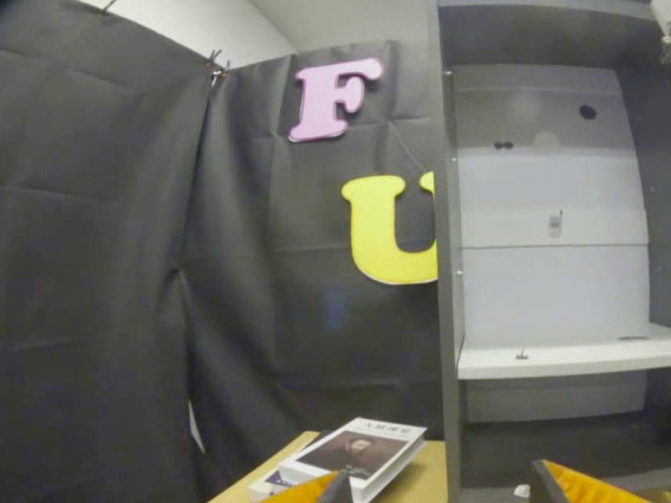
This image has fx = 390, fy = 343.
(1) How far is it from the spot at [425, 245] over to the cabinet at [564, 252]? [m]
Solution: Around 0.392 m.
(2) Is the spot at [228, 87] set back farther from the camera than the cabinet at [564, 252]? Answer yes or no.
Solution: yes
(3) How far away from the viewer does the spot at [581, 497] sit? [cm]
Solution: It's roughly 8.3 cm from the lens.
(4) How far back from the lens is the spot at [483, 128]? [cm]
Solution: The depth is 70.9 cm.
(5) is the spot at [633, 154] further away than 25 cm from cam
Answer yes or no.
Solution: yes
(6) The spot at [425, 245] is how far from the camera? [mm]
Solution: Estimated at 956 mm.
